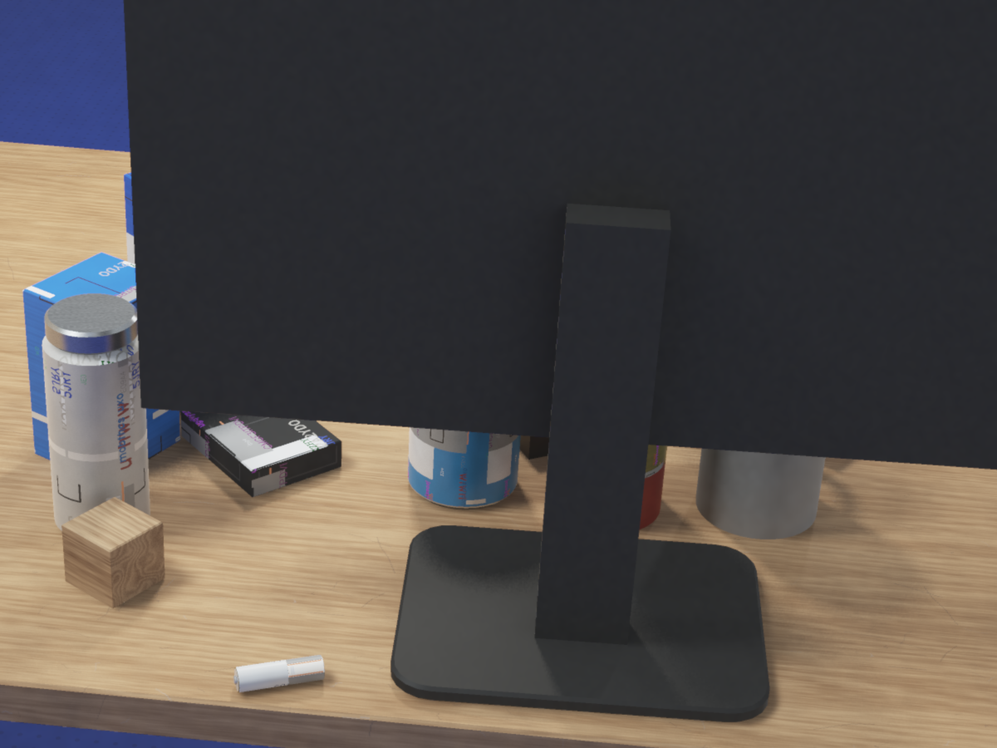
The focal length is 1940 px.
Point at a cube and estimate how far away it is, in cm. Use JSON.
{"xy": [113, 552], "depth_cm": 115.2}
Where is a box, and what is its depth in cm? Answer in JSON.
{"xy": [262, 448], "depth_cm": 129.8}
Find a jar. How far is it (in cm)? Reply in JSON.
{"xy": [94, 405], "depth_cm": 117.4}
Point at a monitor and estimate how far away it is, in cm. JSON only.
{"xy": [576, 281], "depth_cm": 103.5}
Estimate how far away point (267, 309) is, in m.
1.08
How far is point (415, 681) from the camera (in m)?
1.11
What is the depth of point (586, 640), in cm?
114.9
